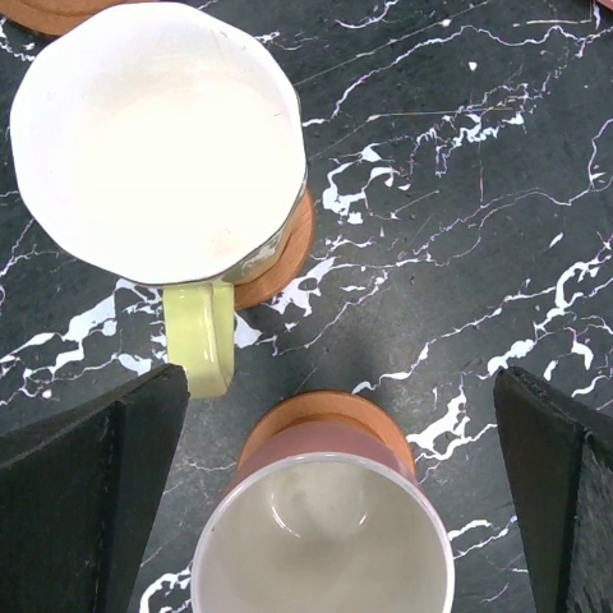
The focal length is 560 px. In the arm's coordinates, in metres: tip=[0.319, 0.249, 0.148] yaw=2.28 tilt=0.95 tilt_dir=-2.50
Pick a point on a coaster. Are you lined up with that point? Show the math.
Coaster: pixel (340, 408)
Going straight down, the gripper lands at: (325, 365)
Offset right in the picture ≈ 0.007 m
Offset up in the picture ≈ -0.021 m
Picture right, in the arm's axes = (cos(yaw), sin(yaw)) = (cos(2.28), sin(2.28)) = (-0.651, 0.759)
Picture up, in the arm's axes = (-sin(yaw), cos(yaw)) = (-0.759, -0.651)
Move = offset right × picture right + offset up × picture up = 0.007 × (-0.651, 0.759) + (-0.021) × (-0.759, -0.651) = (0.011, 0.019) m
Goal = tip + move = (0.319, 0.249) + (0.011, 0.019) = (0.330, 0.268) m
Length of the move = √(0.011² + 0.019²) = 0.022 m
Lined up (within 0.02 m)? 0.022 ≥ 0.02, so no
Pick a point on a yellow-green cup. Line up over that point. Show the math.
Yellow-green cup: pixel (104, 67)
Going straight down, the gripper lands at: (325, 365)
Offset right in the picture ≈ -0.067 m
Offset up in the picture ≈ 0.089 m
Picture right, in the arm's axes = (cos(yaw), sin(yaw)) = (cos(2.28), sin(2.28)) = (-0.651, 0.759)
Picture up, in the arm's axes = (-sin(yaw), cos(yaw)) = (-0.759, -0.651)
Move = offset right × picture right + offset up × picture up = -0.067 × (-0.651, 0.759) + 0.089 × (-0.759, -0.651) = (-0.024, -0.109) m
Goal = tip + move = (0.319, 0.249) + (-0.024, -0.109) = (0.295, 0.140) m
Length of the move = √((-0.024)² + (-0.109)²) = 0.112 m
Already lined up (within 0.02 m)? 0.112 ≥ 0.02, so no
